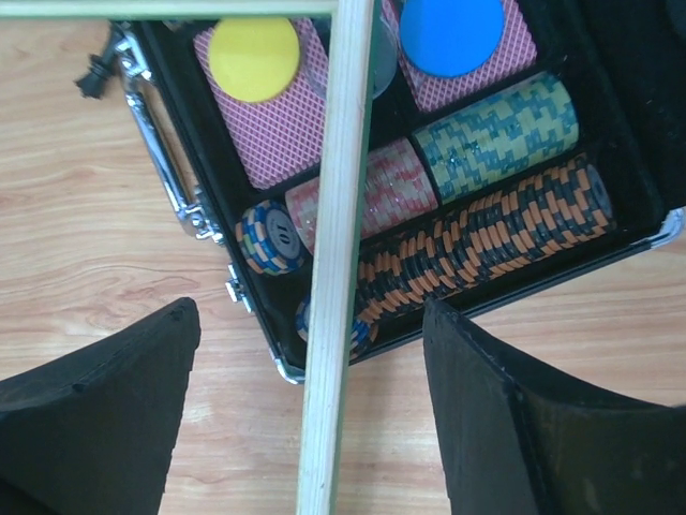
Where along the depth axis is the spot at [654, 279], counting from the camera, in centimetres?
Approx. 25.1 centimetres.

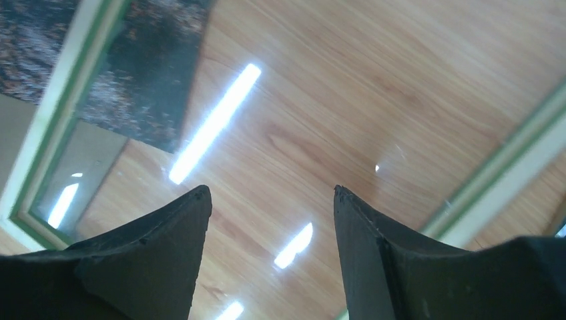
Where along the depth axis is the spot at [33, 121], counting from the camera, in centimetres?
Approx. 24.9 centimetres.

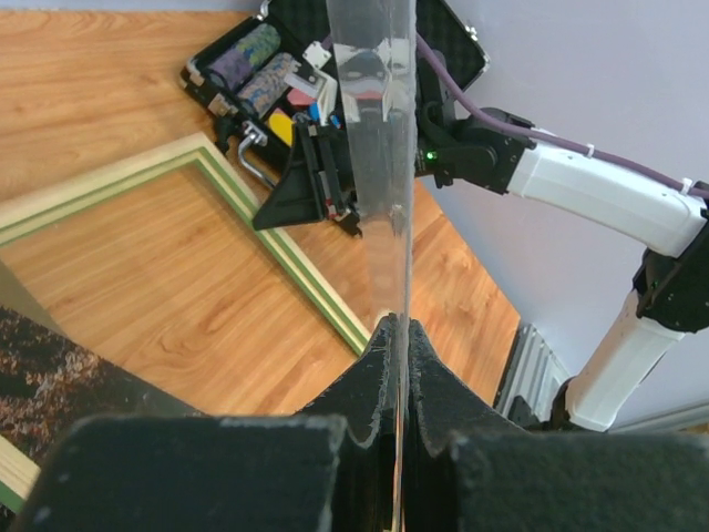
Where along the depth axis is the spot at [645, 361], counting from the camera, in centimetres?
Approx. 50.7 centimetres.

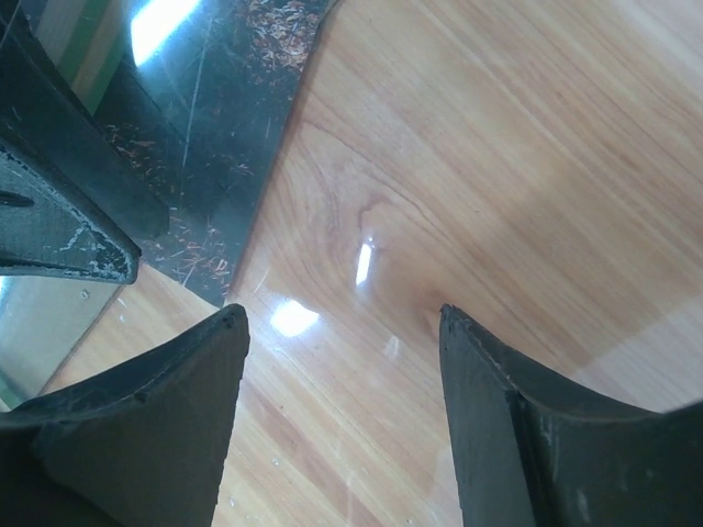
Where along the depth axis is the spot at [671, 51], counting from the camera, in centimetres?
Approx. 13.0 centimetres.

